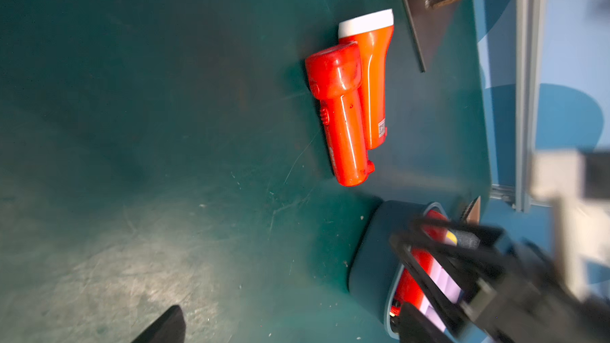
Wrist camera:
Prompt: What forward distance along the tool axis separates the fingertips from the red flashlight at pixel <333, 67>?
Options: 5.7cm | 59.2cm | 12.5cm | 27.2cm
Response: 12.5cm

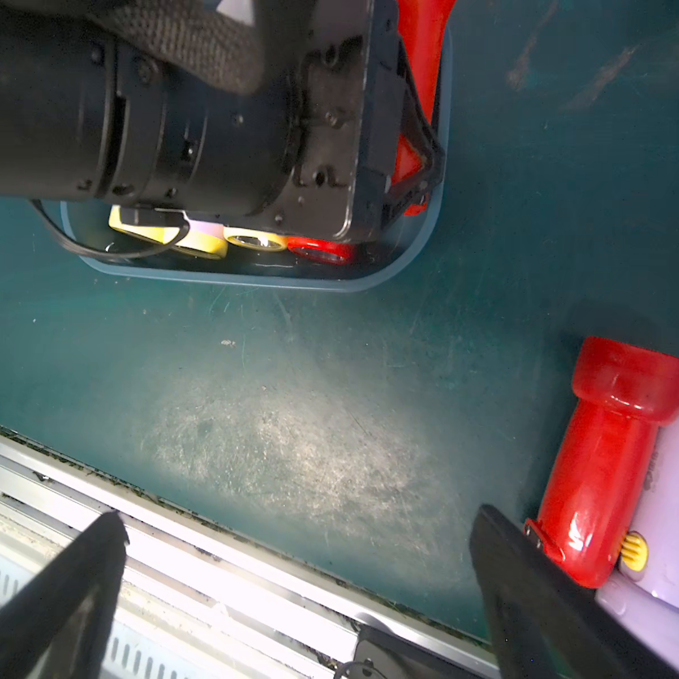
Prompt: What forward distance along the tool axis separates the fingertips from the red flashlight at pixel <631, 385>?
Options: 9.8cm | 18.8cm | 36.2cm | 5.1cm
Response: 9.8cm

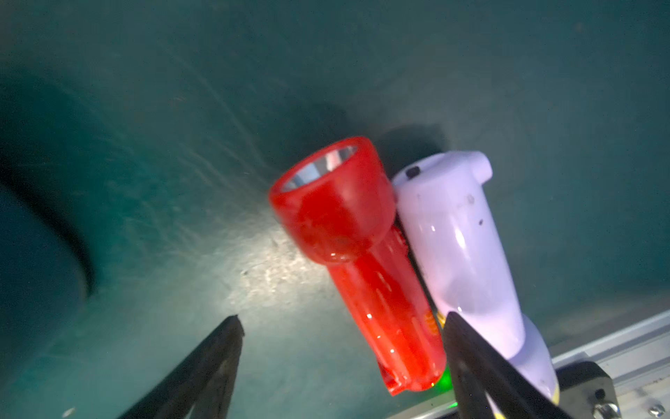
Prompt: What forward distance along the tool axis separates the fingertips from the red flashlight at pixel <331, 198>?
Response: 0.8cm

